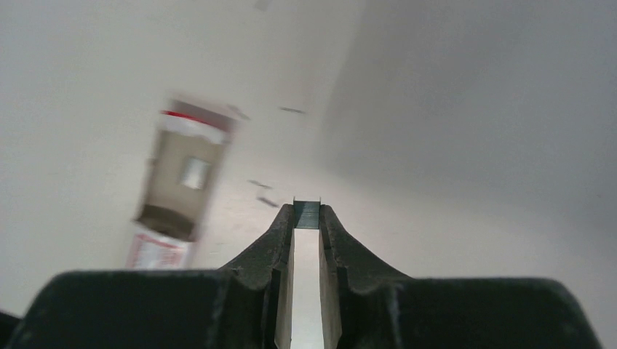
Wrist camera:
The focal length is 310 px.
Say the depth of point 284,110.
1. 17 centimetres
2. 41 centimetres
3. 26 centimetres
4. 62 centimetres
1

Say the depth of point 239,84.
1. 51 centimetres
2. 30 centimetres
3. 17 centimetres
3

Say the depth of point 84,130.
1. 18 centimetres
2. 88 centimetres
3. 31 centimetres
4. 52 centimetres
1

